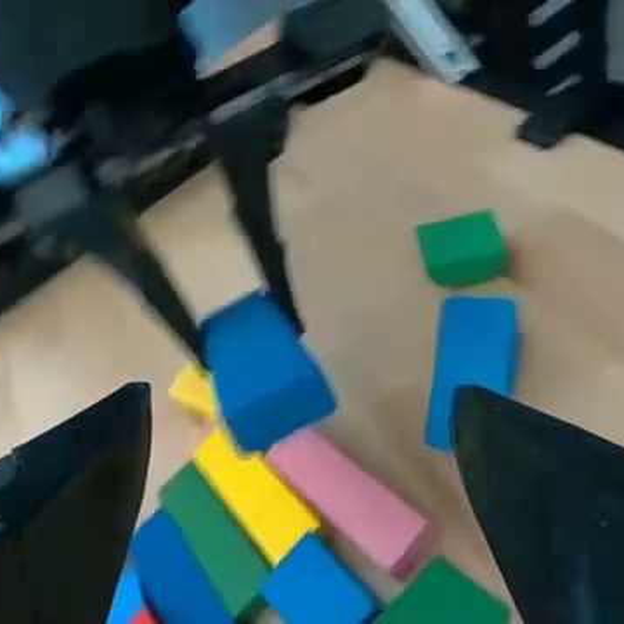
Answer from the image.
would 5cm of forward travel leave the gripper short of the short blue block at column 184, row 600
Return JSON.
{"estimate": true}
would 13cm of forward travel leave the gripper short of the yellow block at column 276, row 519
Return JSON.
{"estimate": false}
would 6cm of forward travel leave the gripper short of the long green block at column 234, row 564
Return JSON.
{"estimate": true}
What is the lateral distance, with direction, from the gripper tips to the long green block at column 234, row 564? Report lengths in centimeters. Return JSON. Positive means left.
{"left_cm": 1.9}
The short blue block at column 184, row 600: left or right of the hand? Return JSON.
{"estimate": "left"}
